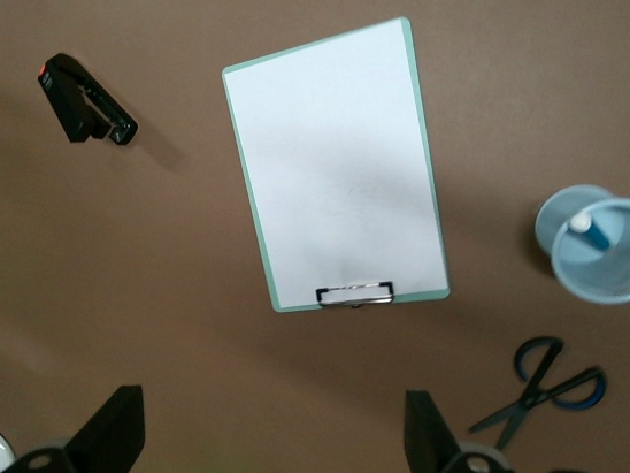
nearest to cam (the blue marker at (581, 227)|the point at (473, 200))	the blue marker at (581, 227)
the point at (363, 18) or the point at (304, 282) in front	the point at (363, 18)
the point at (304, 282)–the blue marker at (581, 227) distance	0.312 meters
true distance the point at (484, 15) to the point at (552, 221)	0.215 meters
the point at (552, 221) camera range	0.423 meters
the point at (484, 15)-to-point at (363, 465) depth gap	0.153 meters
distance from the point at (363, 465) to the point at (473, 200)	0.380 meters
